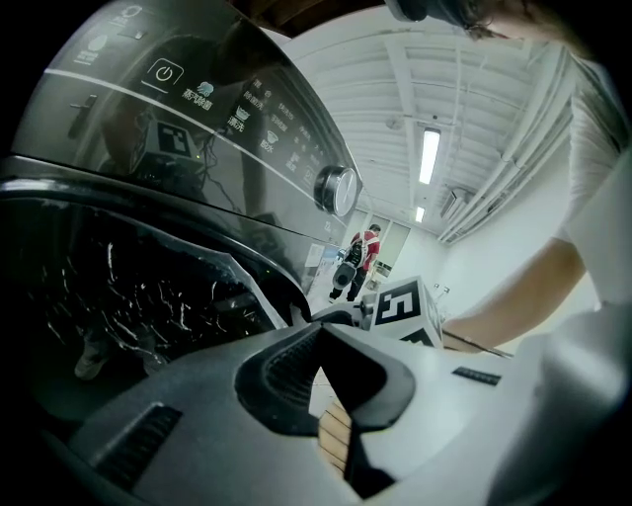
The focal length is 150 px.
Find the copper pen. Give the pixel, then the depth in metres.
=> I can't find the copper pen in this picture.
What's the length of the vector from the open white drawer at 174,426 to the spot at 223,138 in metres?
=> The camera can't see the open white drawer from here.
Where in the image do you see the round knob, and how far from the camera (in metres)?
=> 335,191, 0.16 m
